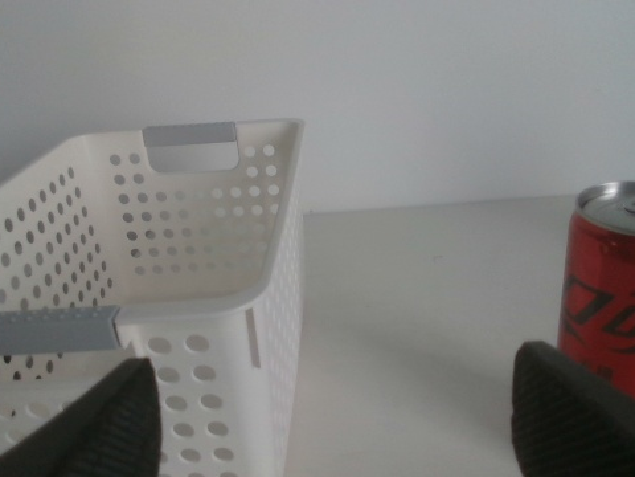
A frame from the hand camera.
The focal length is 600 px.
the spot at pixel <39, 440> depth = 86 mm
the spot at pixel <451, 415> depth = 350 mm
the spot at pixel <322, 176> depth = 623 mm
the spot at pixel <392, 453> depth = 328 mm
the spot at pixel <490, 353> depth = 400 mm
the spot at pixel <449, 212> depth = 615 mm
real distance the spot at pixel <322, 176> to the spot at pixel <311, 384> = 284 mm
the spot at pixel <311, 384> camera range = 387 mm
